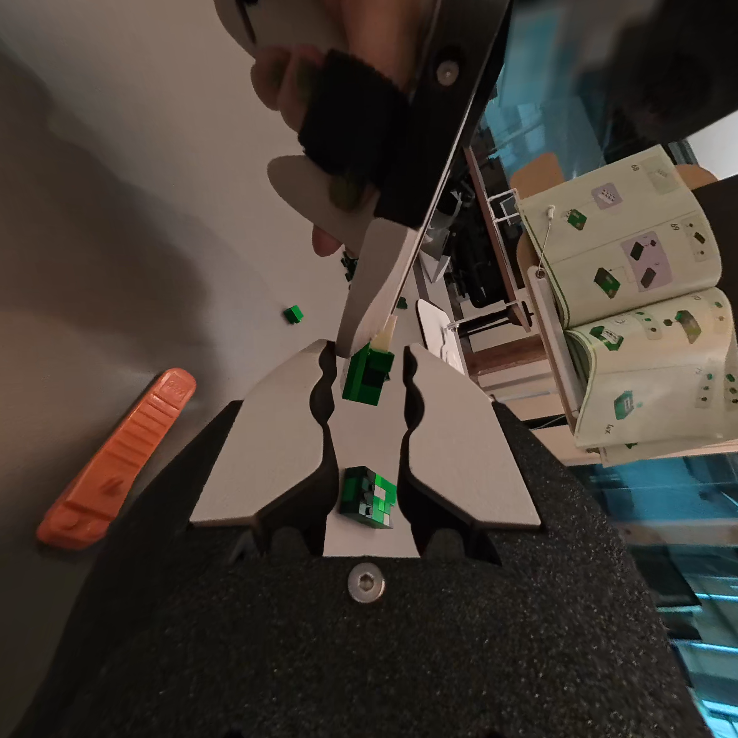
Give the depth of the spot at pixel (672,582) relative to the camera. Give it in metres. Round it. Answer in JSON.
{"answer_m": 3.69}
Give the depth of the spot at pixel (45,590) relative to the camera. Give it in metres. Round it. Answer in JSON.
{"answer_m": 0.10}
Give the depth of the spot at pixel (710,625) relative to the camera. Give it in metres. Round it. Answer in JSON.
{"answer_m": 3.83}
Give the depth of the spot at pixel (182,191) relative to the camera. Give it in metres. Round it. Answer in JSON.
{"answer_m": 0.18}
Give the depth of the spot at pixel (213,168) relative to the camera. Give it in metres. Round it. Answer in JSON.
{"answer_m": 0.20}
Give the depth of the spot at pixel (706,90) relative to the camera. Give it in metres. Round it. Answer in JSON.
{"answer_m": 0.10}
